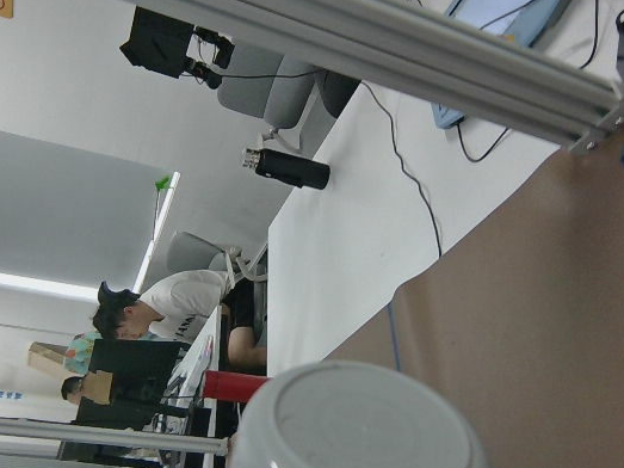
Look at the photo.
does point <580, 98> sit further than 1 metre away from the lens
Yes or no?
No
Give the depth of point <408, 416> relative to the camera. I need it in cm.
14.5 centimetres, roughly.
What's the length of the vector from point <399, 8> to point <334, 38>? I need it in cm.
About 5.1 centimetres apart.
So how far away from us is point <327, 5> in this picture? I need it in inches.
It's 15.5 inches away.
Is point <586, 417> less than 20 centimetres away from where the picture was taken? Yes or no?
No
